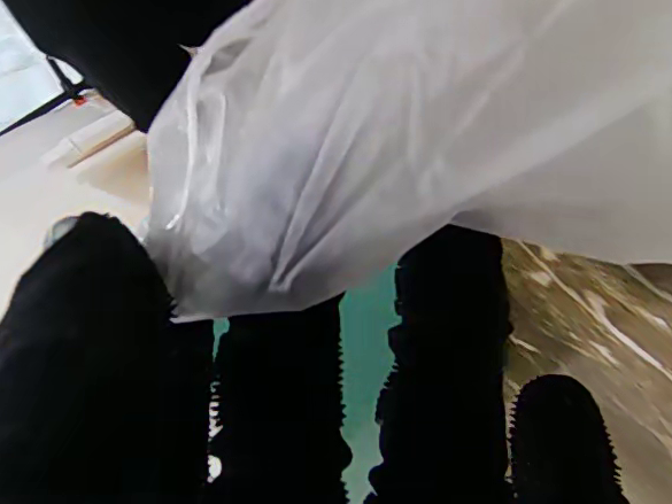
Query: Can you tell how far the surface at 83,164 is from the camera? Reply in plain English.
Result: That's 41.0 in.
Query: Need depth of the surface at 63,169 from the camera. Reply in plain English.
Result: Roughly 41.1 in.
Query: What's the range from the camera to the surface at 105,18? Reply in plain English.
Result: About 6.8 in from the camera.
Query: Depth estimate for the surface at 661,417, please. Reply in plain English.
Result: Approximately 11.6 in.
